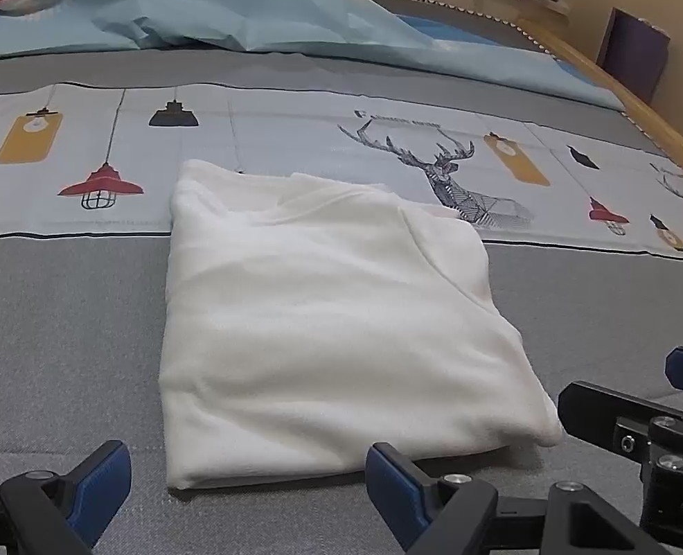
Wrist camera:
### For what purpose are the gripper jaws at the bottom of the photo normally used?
They are normally used for grasping and holding objects.

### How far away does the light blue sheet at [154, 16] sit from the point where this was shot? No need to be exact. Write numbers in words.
Seventy-four centimetres

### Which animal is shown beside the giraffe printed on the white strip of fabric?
There is no giraffe; the printed animal is a deer.

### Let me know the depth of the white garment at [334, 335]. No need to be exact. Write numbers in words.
Thirty-one centimetres

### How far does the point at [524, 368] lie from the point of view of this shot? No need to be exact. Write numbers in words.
Thirty-three centimetres

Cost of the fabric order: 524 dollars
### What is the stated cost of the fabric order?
524 dollars

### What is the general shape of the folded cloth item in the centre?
It is folded into a roughly rectangular shape.

